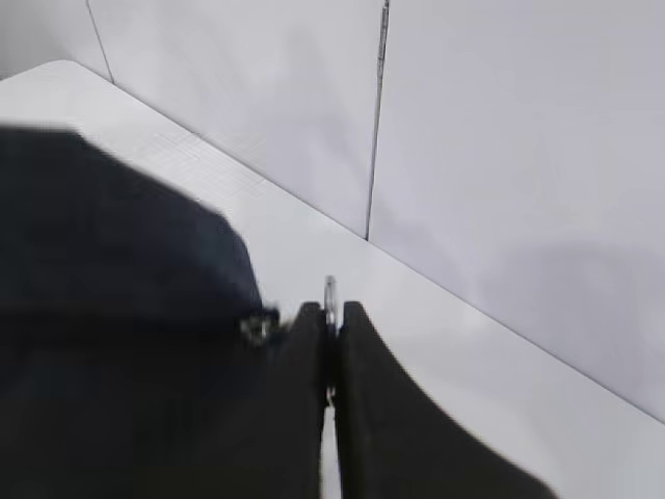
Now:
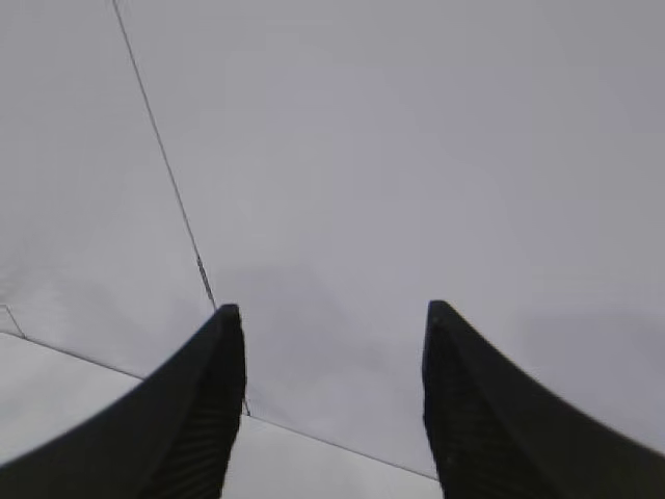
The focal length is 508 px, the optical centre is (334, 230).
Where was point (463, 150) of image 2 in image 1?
out of view
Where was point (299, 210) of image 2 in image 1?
out of view
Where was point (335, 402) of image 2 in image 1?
[478, 245]
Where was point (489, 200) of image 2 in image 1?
out of view
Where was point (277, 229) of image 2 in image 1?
out of view
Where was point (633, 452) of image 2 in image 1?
on the gripper
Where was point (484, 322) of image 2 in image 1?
out of view
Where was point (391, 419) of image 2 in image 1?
[554, 285]
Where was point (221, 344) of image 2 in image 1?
on the gripper
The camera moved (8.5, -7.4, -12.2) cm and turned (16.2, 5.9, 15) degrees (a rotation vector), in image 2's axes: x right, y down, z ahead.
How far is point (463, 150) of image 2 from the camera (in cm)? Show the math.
Match in image 1: out of view, so can't triangulate
Depth ≈ 30.8 cm
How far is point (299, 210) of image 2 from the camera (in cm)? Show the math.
Match in image 1: out of view, so can't triangulate
Depth ≈ 39.5 cm
